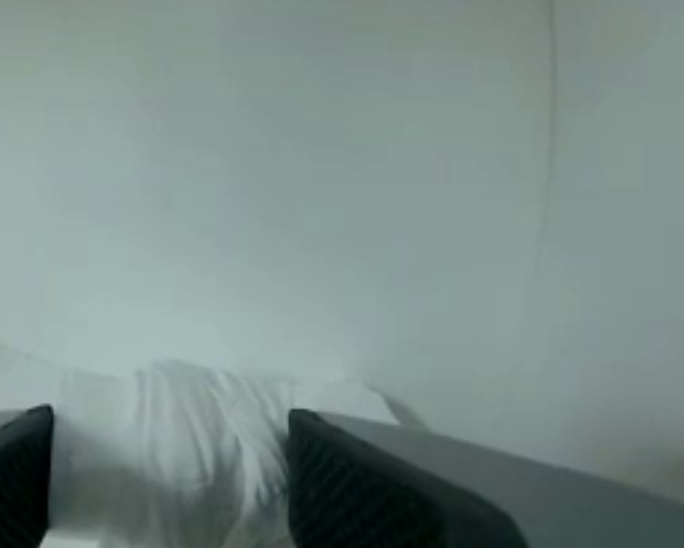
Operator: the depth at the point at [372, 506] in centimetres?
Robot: 7.5 cm
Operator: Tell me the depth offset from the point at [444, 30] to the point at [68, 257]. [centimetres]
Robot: 2.9 cm
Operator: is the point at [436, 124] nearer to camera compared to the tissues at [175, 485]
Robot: no
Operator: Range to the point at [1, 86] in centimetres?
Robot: 12.7 cm
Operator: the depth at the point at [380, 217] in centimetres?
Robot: 14.7 cm
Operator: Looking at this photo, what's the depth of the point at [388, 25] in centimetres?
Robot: 12.5 cm
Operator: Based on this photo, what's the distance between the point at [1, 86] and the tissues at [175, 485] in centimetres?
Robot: 18.4 cm
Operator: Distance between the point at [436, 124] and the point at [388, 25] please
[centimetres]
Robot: 3.6 cm
